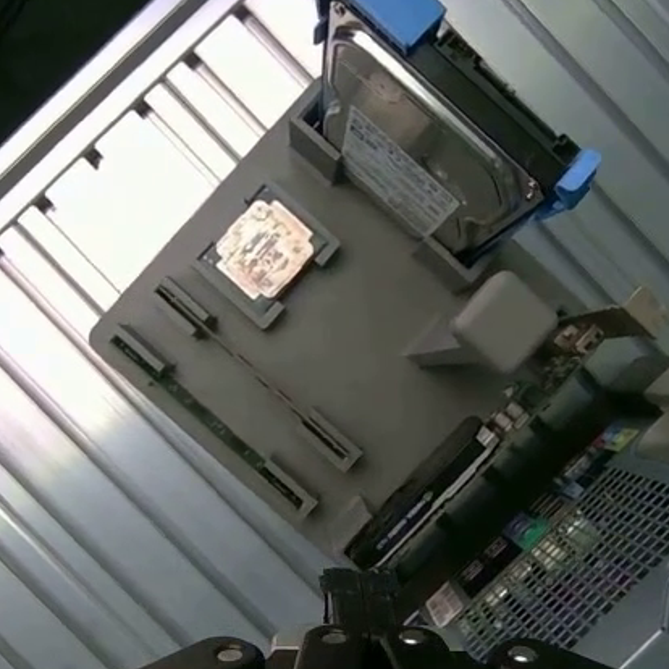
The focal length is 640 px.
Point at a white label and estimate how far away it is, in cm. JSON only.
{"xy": [372, 154], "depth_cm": 29.3}
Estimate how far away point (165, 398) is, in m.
0.351
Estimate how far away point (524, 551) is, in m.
0.320
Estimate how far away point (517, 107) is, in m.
0.216
